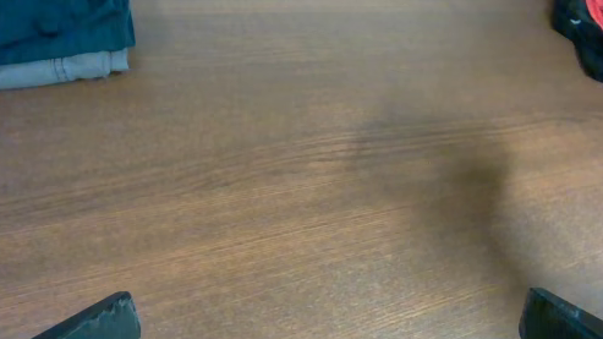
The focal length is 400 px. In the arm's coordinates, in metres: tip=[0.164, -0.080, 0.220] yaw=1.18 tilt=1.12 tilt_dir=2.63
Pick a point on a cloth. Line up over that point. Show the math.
Cloth: pixel (33, 4)
Going straight down, the gripper lands: below the picture
Offset right in the picture ≈ -0.256 m
Offset up in the picture ≈ 0.327 m
Picture right, in the arm's axes = (cos(yaw), sin(yaw)) = (cos(1.18), sin(1.18)) = (0.381, 0.925)
Picture up, in the arm's axes = (-sin(yaw), cos(yaw)) = (-0.925, 0.381)
Move = offset right × picture right + offset up × picture up = -0.256 × (0.381, 0.925) + 0.327 × (-0.925, 0.381) = (-0.400, -0.112) m
Target = tip + move = (0.164, -0.080) + (-0.400, -0.112) = (-0.236, -0.192) m
Distance to move = √((-0.400)² + (-0.112)²) = 0.415 m
Already lined up (within 0.02 m)? 0.415 ≥ 0.02, so no
